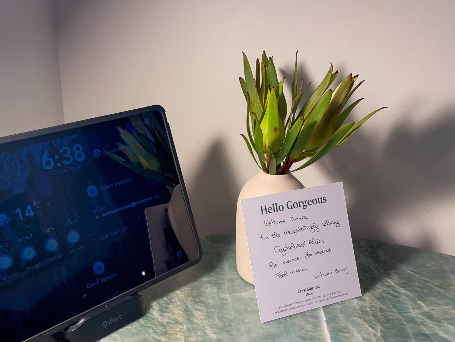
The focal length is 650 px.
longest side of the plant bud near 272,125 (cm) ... 7
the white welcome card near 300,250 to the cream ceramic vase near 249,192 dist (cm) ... 10
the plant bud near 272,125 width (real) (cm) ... 3
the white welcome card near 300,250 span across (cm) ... 12
